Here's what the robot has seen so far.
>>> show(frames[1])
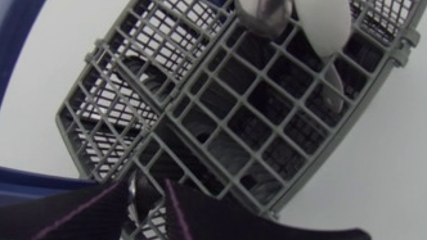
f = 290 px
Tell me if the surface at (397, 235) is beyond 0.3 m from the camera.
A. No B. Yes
A

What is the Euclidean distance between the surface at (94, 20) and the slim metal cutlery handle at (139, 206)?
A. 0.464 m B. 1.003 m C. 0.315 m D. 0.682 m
C

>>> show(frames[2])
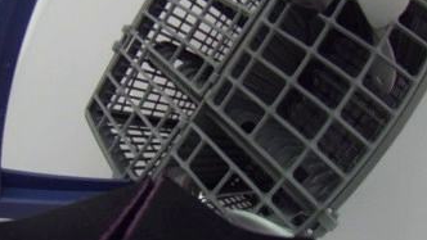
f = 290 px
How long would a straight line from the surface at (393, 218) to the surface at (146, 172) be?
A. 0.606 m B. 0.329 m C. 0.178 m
C

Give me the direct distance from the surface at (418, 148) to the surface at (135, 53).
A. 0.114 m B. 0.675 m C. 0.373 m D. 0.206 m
D

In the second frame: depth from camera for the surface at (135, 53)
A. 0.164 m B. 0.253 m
A

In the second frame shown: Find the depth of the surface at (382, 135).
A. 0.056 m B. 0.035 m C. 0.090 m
C

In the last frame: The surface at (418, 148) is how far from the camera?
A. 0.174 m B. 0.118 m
A

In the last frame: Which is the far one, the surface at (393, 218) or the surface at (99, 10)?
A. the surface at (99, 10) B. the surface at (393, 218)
A

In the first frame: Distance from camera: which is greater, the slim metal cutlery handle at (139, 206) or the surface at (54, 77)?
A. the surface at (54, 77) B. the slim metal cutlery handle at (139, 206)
A

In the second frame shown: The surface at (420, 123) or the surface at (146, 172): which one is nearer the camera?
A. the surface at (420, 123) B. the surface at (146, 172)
B

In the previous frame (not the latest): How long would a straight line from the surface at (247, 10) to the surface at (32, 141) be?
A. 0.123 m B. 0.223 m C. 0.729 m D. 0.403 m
D

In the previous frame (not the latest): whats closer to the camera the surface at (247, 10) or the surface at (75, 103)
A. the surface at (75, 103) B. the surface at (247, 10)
B

